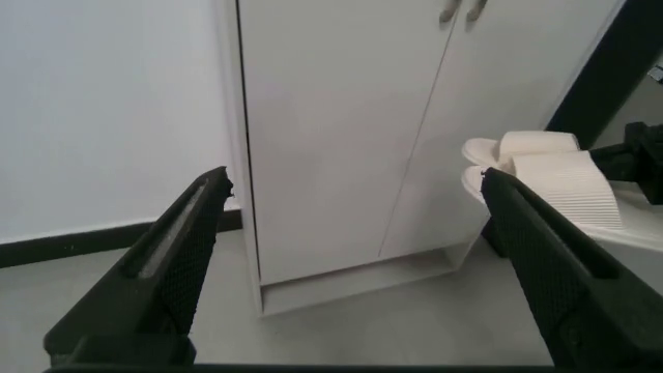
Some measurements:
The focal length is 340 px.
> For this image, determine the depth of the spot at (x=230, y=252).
Depth: 89.8 centimetres.
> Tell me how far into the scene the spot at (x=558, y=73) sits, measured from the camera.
Estimated at 57.2 centimetres.
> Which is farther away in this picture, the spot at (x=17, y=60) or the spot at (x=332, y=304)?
Probably the spot at (x=332, y=304).
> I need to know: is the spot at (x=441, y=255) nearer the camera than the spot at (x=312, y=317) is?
no
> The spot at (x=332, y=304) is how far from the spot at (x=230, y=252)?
It comes to 30.1 centimetres.
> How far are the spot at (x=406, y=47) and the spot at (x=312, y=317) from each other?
Straight line: 63.0 centimetres.
